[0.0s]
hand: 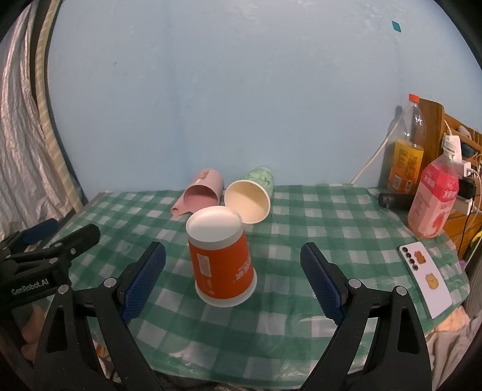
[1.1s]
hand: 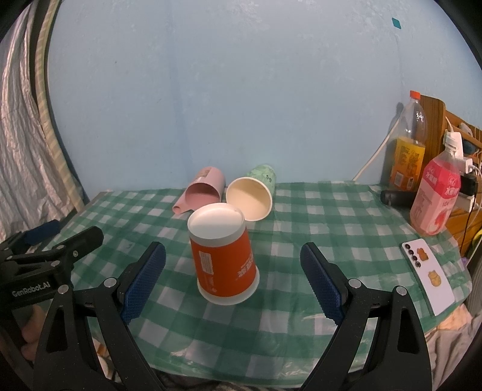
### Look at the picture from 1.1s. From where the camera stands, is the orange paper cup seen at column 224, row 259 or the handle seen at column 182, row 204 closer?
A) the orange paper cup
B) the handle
A

